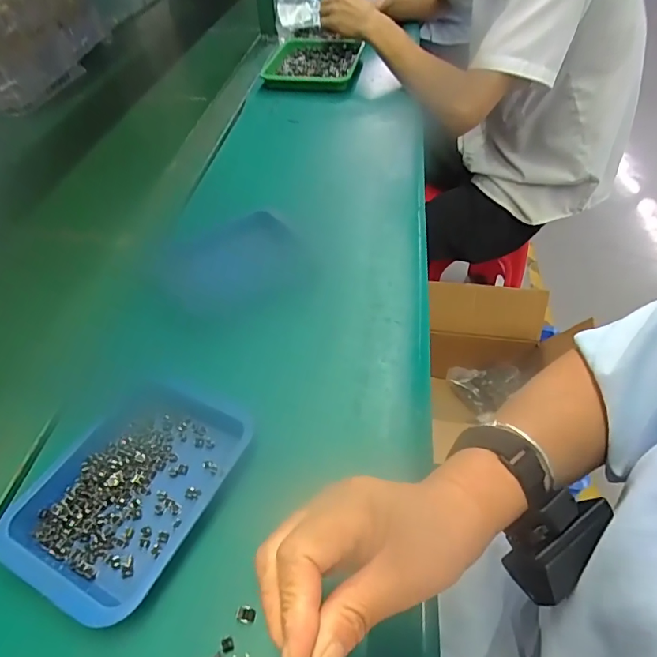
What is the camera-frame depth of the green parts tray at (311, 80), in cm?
87.1
